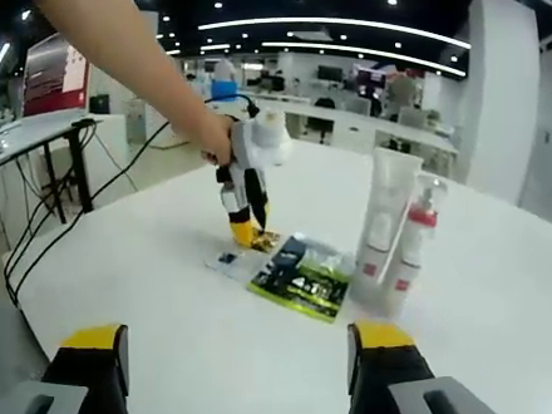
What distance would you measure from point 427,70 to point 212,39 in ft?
15.568

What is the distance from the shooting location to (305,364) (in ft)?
0.785

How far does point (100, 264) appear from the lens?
326 millimetres

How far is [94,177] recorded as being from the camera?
5.580 feet

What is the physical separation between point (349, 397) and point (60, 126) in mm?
630

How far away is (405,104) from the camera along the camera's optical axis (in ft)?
11.878

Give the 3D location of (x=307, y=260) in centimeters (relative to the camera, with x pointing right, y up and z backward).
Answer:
(5.0, -8.0, -39.7)

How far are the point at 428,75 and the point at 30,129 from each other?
622.6cm

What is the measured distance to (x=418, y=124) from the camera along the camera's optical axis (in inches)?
138.09

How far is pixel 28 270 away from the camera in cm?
26.8

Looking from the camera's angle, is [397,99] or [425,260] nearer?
[425,260]

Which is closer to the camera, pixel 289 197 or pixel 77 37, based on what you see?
pixel 77 37

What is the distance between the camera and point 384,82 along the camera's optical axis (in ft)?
14.269

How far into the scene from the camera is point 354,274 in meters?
0.334

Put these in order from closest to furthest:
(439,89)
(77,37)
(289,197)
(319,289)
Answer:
(77,37) → (319,289) → (289,197) → (439,89)

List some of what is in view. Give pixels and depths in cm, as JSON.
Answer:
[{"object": "tube", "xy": [385, 222], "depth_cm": 29.0}, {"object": "bottle", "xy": [413, 247], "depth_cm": 27.6}, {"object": "sachet", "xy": [265, 242], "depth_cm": 43.3}, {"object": "pouch", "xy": [304, 271], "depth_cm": 37.3}]

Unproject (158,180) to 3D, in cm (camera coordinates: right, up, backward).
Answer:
(-120.8, 28.7, -255.7)

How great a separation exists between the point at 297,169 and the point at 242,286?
0.523m
